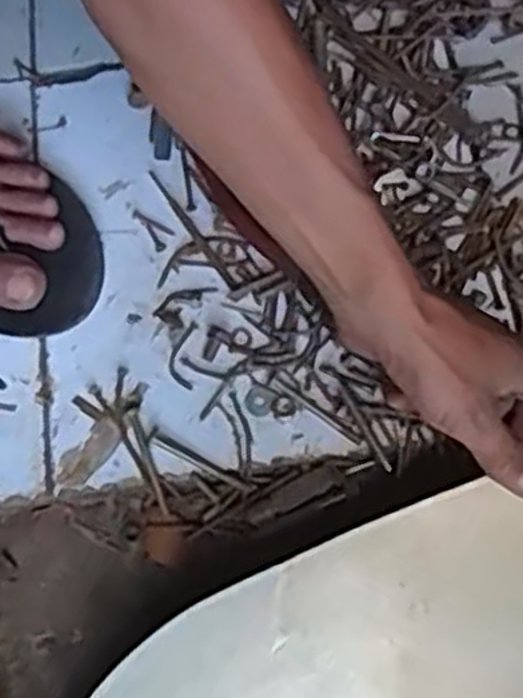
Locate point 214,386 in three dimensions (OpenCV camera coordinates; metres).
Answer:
(-0.029, 0.022, 0.564)

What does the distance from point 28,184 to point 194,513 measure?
0.761 feet

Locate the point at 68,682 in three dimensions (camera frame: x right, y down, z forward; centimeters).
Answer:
(-10.6, 18.1, 52.9)

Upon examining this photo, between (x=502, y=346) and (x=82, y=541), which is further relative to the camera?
(x=82, y=541)

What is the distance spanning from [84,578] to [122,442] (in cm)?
7.9

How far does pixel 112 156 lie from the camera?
1.998ft

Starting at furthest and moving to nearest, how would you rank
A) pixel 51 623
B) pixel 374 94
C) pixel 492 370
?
pixel 374 94, pixel 51 623, pixel 492 370

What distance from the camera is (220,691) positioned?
19.13 inches

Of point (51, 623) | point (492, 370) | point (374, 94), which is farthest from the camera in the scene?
point (374, 94)

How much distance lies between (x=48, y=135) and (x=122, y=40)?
0.231 metres

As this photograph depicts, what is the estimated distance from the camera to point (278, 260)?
22.49 inches

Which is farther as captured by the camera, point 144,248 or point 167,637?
point 144,248

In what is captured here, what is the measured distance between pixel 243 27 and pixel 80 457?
286mm

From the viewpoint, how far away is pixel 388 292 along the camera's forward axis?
1.416ft

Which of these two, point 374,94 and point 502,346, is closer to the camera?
point 502,346

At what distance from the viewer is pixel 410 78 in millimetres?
610

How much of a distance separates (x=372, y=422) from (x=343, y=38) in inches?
10.66

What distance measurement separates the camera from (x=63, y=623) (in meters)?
0.542

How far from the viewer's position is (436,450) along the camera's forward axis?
1.809ft

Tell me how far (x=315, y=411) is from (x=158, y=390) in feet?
0.318

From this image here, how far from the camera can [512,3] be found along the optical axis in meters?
0.626

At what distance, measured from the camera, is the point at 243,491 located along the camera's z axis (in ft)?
1.815

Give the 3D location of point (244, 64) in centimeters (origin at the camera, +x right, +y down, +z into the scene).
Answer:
(-0.7, -12.4, 38.5)
